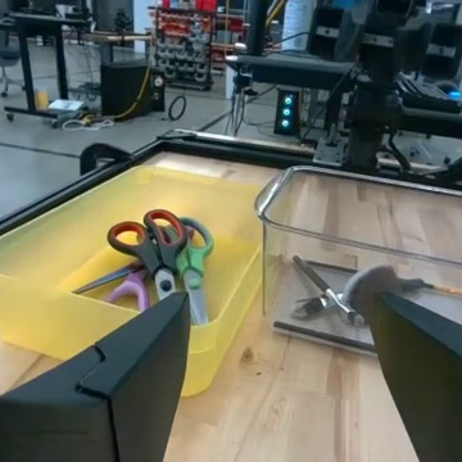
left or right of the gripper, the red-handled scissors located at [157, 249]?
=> Left
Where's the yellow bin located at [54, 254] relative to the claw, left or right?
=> Left
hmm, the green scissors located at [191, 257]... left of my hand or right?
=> Left
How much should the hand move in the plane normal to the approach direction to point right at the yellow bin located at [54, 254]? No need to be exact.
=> 7 inches left and 4 inches down
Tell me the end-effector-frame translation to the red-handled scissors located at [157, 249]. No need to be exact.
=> 4 inches left, 4 inches down and 11 inches forward
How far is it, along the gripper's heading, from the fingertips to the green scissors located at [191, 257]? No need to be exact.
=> 11 inches
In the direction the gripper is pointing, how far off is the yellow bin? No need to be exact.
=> 10 inches
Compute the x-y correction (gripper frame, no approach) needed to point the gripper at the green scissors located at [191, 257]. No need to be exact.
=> 2 inches left and 4 inches down
